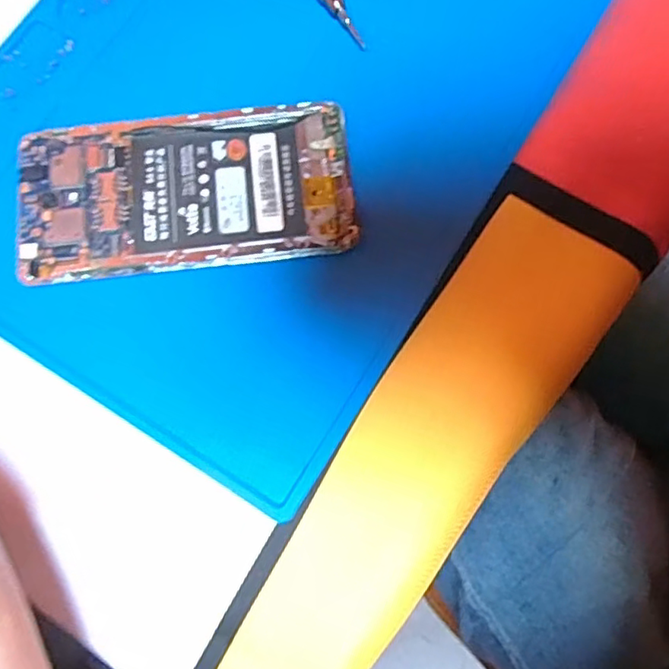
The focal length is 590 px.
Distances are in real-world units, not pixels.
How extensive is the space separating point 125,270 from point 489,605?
318 millimetres

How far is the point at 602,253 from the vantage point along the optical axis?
25.0cm

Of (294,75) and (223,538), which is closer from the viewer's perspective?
(223,538)

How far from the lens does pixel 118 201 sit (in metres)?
0.25

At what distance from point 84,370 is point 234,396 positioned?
0.06 metres

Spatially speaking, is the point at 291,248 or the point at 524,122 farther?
the point at 524,122

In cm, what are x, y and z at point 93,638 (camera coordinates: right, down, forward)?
(-8.9, 11.3, 21.9)

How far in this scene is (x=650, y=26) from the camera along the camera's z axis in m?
0.28

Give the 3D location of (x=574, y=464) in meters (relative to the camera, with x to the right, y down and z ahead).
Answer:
(0.154, 0.084, 0.379)

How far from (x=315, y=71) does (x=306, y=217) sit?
7.3cm

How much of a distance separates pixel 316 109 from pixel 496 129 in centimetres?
8.3

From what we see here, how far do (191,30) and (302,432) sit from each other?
19.6 cm

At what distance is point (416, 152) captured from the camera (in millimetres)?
263

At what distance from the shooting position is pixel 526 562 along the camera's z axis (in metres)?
0.38

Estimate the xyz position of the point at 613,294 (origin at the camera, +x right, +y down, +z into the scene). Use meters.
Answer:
(0.118, -0.017, 0.250)

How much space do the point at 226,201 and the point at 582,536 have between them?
0.30 meters

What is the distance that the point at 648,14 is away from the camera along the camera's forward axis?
280mm

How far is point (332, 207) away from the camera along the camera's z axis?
25.0cm

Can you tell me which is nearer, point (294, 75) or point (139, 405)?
point (139, 405)

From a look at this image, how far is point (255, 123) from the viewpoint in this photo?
0.846ft

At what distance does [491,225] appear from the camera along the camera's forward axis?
25.5 cm
